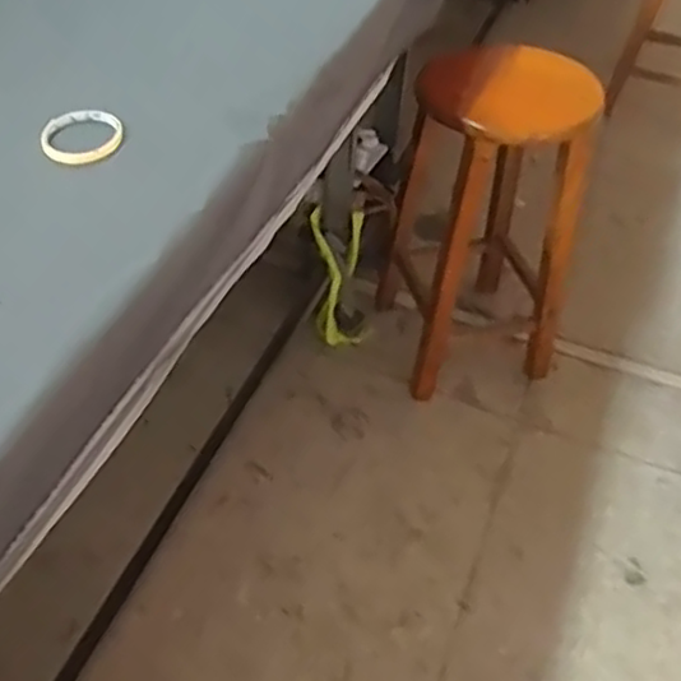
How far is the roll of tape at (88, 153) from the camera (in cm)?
88.4
